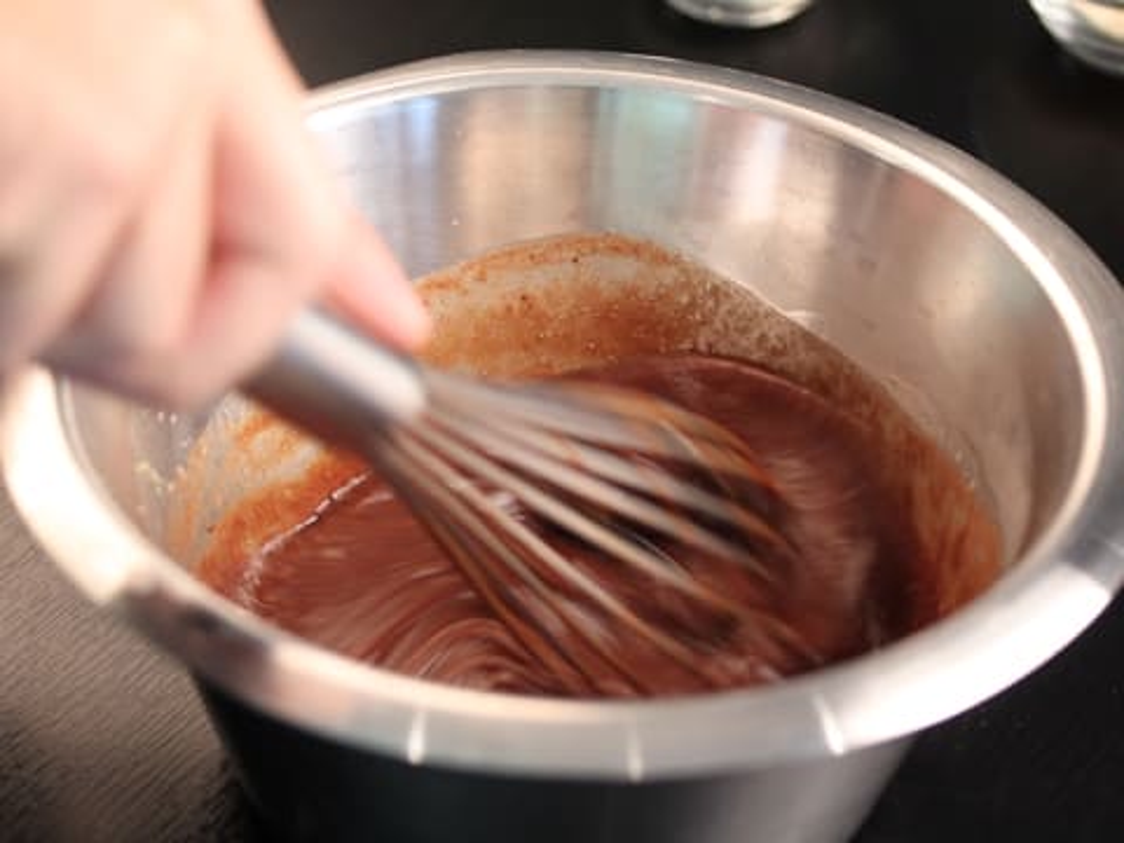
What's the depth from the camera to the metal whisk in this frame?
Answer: approx. 42.3 cm
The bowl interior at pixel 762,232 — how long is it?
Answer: approx. 23.1 cm
